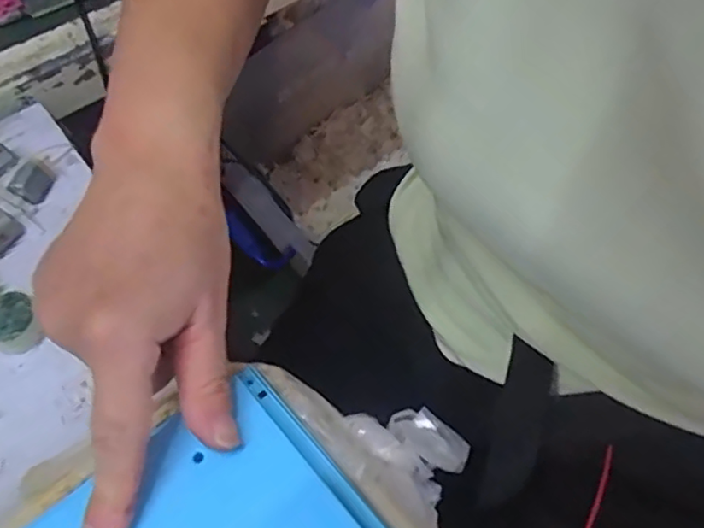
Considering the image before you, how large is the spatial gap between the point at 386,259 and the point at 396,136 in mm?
600

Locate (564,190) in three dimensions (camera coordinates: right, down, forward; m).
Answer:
(0.073, -0.026, 0.216)

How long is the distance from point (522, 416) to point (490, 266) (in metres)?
0.081

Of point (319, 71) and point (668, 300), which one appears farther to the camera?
point (319, 71)

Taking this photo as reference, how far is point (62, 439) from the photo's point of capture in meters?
0.304

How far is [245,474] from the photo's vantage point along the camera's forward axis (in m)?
0.241

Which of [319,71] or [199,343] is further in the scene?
[319,71]

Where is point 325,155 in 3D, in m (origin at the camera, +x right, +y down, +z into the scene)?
(-0.046, -0.188, 1.055)

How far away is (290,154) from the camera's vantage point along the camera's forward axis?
3.458 feet

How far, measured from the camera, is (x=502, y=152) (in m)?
0.227

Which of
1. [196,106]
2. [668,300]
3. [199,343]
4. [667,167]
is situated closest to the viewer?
[667,167]

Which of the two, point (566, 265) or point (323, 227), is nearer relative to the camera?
point (566, 265)

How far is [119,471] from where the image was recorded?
0.715ft

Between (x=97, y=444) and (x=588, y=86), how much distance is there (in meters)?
0.207

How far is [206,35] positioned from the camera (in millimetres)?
272

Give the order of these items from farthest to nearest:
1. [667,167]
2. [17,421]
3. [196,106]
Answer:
[17,421], [196,106], [667,167]

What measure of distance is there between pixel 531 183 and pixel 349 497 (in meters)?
0.139

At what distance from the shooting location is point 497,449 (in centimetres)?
33.1

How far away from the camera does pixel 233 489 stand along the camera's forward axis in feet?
0.782

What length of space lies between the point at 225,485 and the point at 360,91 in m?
0.950

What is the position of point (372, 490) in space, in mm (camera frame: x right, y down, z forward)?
(8, 94, 255)

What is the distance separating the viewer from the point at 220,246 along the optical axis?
0.249 metres

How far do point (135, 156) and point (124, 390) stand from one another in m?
0.095
